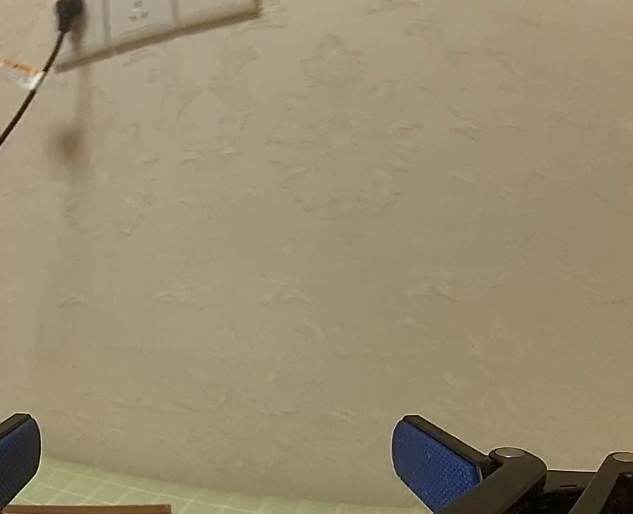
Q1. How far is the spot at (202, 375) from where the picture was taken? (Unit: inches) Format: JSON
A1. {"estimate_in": 21.2}

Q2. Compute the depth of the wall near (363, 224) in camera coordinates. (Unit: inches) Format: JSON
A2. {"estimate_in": 18.9}

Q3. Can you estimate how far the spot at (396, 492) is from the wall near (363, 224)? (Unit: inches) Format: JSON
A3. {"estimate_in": 10.3}

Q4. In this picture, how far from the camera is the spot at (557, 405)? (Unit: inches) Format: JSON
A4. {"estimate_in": 17.6}

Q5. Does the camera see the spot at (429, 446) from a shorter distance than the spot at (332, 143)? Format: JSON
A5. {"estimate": true}

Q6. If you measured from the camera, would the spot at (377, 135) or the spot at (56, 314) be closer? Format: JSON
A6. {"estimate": "spot at (377, 135)"}

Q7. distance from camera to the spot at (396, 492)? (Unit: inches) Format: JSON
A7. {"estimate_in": 19.5}

